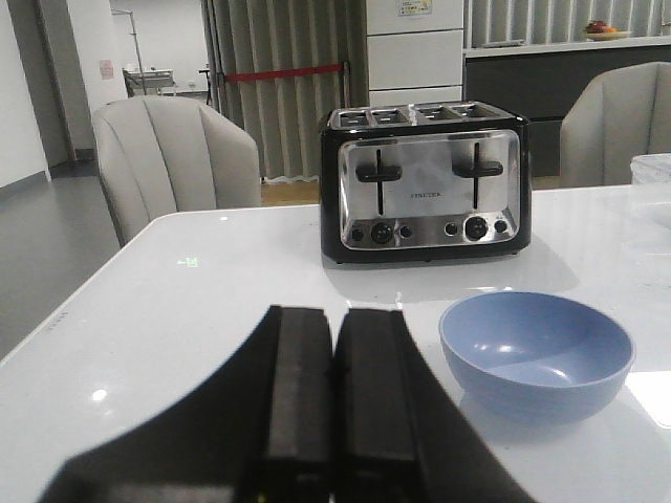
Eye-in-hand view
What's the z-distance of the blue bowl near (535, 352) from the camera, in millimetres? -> around 432 millimetres
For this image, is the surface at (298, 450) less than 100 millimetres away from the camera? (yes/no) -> yes
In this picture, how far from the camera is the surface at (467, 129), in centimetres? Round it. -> around 60 centimetres
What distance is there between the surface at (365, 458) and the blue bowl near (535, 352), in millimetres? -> around 403 millimetres
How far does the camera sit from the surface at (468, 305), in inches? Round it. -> around 17 inches
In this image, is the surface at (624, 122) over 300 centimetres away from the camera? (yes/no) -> no
